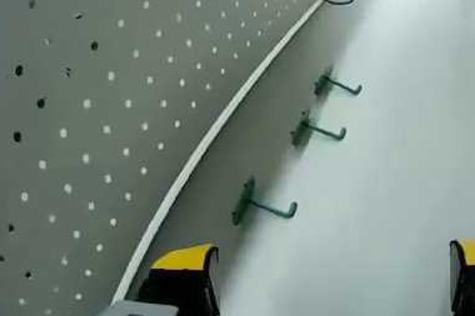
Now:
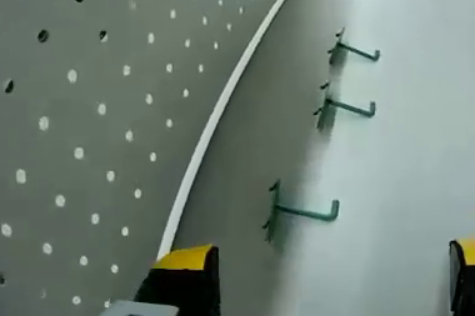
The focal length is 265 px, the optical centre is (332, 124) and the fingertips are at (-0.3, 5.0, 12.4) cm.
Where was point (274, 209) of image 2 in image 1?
[245, 201]
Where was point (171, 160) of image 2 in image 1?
[159, 176]
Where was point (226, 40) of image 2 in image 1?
[231, 68]
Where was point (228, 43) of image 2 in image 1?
[232, 71]
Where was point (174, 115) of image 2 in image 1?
[166, 140]
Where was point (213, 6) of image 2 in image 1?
[221, 39]
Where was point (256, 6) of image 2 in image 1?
[263, 42]
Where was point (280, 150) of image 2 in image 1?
[260, 160]
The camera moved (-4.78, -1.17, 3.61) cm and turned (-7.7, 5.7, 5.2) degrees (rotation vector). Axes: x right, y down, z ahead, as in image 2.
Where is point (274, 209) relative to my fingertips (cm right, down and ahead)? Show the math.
Same point in image 1: (245, 201)
Lens distortion: small
Corrected for the turn = (245, 201) rotated by (7.7, -5.7, -5.2) degrees = (224, 174)
Parallax in x = 224 - 274 = -50 px
Pixels from centre = 224 - 332 = -108 px
Depth = (focal length * move right - pixels from centre * move ahead) / parallax = (265 * (-4.78) - (-108) * 3.61) / (-50) = (-1266.7 - (-389.88)) / (-50) = -876.82 / (-50) = 17.5 cm
Right of the camera: about -4.0 cm
Down from the camera: about 5.9 cm
From the fingertips = (right, down, depth) - fingertips = (-4.0, 5.9, 17.5) - (-0.3, 5.0, 12.4) = (-3.7, 0.9, 5.1) cm
Would the fingertips close on that exact spot? no
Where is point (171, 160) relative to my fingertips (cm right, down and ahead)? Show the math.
Same point in image 1: (159, 176)
Lens distortion: too large to triangulate
Depth by eye: about 16.0 cm
Right of the camera: about -11.2 cm
Down from the camera: about 2.5 cm
From the fingertips = (right, down, depth) - fingertips = (-11.2, 2.5, 16.0) - (-0.3, 5.0, 12.4) = (-10.9, -2.5, 3.6) cm
Would the fingertips close on that exact spot? no
